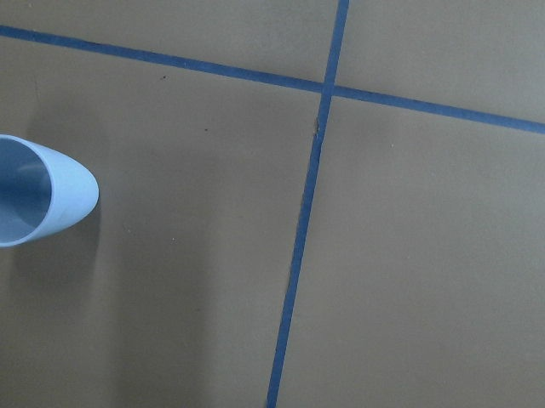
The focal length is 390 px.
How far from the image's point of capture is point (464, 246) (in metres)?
0.390

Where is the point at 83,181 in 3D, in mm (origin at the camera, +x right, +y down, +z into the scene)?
(-163, -18, 338)

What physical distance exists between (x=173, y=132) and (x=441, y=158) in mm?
263

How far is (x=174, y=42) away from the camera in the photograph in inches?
14.89

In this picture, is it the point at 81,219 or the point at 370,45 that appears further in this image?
the point at 370,45

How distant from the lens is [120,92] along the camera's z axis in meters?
0.378

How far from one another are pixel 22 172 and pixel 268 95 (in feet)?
0.768

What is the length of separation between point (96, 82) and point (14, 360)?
28.2cm

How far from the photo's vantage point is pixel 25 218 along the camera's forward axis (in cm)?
34.4

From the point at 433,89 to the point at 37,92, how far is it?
15.07 inches

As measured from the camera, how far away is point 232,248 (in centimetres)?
38.4

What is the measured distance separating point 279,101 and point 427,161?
0.511 ft

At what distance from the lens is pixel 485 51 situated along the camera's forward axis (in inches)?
15.21

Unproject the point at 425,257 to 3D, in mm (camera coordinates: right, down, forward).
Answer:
(150, 54, 389)

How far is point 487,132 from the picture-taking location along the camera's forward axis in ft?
1.273

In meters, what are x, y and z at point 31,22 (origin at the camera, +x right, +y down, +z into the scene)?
(-0.231, -0.173, 0.375)

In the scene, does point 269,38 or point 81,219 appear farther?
point 269,38

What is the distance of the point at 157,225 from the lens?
38.2 cm

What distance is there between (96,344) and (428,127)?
15.27 inches

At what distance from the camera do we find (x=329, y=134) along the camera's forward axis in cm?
38.4
